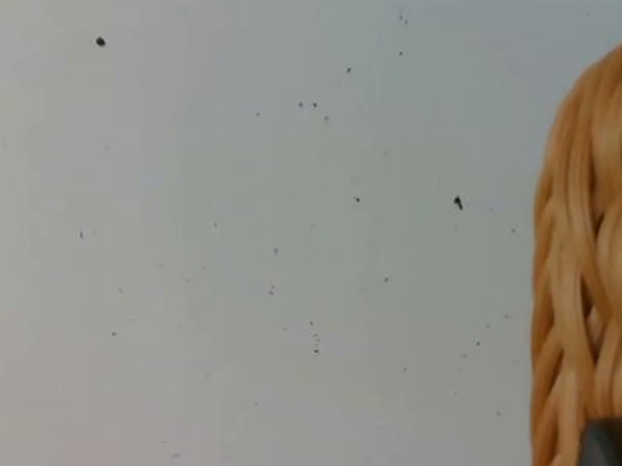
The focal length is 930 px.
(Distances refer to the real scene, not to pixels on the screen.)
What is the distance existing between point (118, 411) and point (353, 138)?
101mm

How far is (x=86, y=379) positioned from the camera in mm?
248

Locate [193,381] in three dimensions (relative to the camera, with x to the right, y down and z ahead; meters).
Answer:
(-0.032, 0.040, 0.256)

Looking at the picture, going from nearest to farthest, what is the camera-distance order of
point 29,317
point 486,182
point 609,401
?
1. point 609,401
2. point 29,317
3. point 486,182

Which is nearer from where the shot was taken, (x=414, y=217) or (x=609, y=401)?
(x=609, y=401)

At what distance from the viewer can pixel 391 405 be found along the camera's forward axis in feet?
0.90

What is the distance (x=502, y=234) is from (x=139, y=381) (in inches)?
4.73

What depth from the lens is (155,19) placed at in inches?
10.20

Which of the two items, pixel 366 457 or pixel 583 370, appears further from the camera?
pixel 366 457

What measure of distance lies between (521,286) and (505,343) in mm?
19

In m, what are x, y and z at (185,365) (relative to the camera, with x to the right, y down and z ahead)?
(-0.034, 0.036, 0.255)

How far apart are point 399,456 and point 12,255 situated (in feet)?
0.40

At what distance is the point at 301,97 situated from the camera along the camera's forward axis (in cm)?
27.1

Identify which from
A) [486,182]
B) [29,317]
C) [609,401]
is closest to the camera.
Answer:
[609,401]

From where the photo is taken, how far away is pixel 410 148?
282mm

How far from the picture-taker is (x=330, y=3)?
0.28 m

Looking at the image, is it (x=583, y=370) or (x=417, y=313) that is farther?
(x=417, y=313)

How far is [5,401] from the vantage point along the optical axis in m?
0.24

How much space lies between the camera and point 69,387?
0.25m

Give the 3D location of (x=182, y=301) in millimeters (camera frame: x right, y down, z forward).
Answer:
(-35, 19, 256)

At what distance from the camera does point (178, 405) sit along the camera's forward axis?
25.4 centimetres

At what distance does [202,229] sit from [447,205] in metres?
0.08

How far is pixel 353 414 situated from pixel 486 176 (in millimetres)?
85
